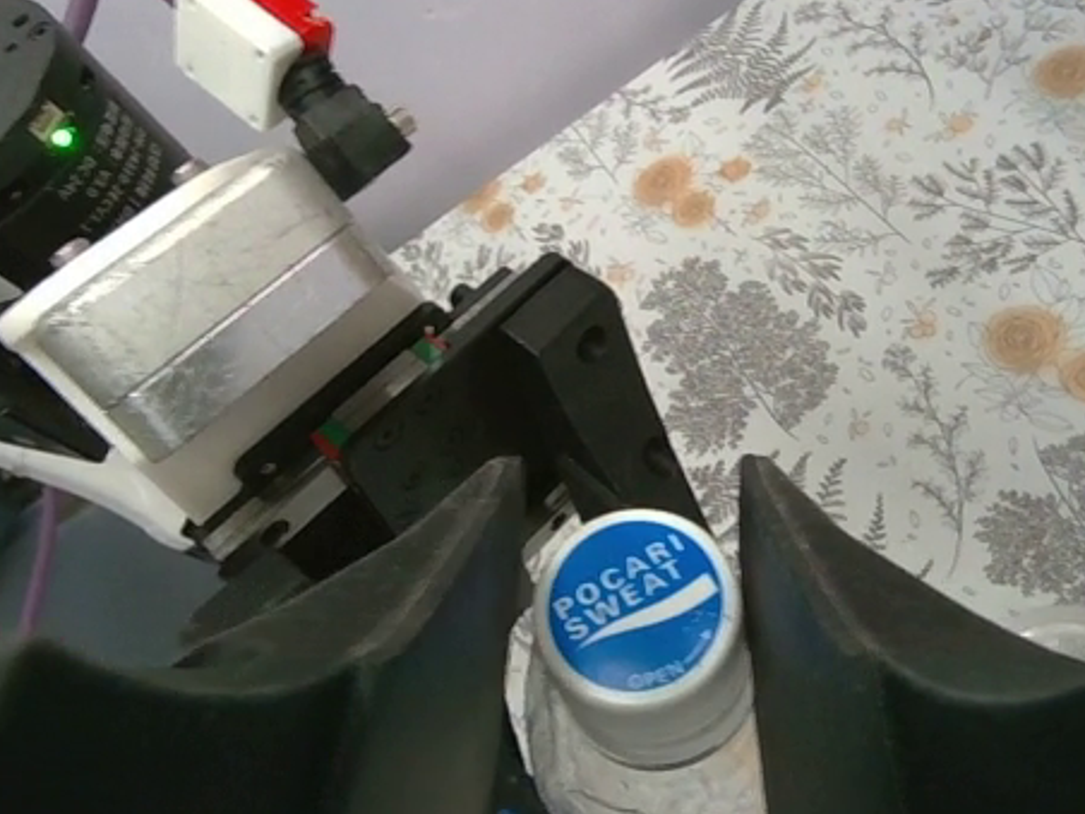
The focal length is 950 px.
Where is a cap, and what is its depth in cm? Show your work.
Position in the image: (639, 601)
Opposite edges: (593, 522), (701, 755)
Apparent span = sqrt((701 - 593)^2 + (755 - 522)^2) = 257 px
True span ≈ 3.6 cm
Depth = focal length * true span / apparent span = 950 * 3.6 / 257 = 13.3 cm
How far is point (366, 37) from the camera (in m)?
0.669
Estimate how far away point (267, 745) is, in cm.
4.8
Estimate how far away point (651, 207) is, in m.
0.656
